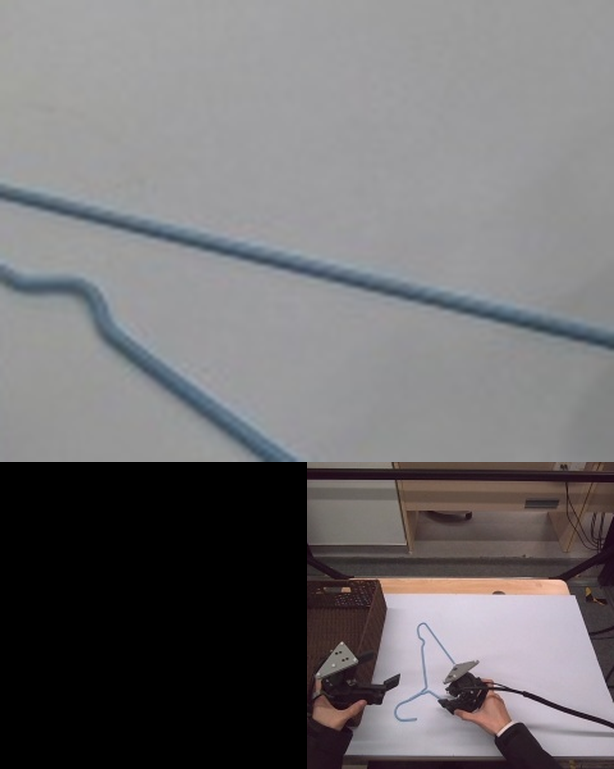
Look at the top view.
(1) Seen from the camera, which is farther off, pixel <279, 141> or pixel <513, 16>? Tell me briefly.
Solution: Farther: pixel <513, 16>
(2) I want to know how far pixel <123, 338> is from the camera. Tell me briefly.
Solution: Depth: 30.1 cm.
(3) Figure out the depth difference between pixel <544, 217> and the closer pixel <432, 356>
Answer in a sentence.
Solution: Pixel <544, 217> sits 5.3 cm further back.
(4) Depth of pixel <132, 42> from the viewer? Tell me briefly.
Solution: Looks like 43.1 cm.
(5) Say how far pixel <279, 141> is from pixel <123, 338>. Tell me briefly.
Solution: About 11.7 cm apart.
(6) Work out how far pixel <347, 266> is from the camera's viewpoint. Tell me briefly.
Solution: Depth: 33.4 cm.
